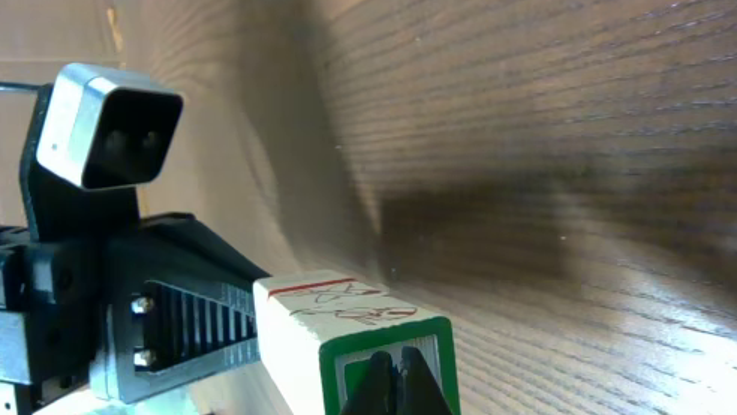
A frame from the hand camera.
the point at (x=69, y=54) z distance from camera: 83.4 cm
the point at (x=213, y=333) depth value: 18.7 cm
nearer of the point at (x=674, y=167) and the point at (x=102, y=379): the point at (x=674, y=167)
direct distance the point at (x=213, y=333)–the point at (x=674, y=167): 16.2 cm
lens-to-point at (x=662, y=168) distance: 9.2 cm
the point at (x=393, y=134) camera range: 17.1 cm
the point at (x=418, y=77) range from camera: 15.3 cm
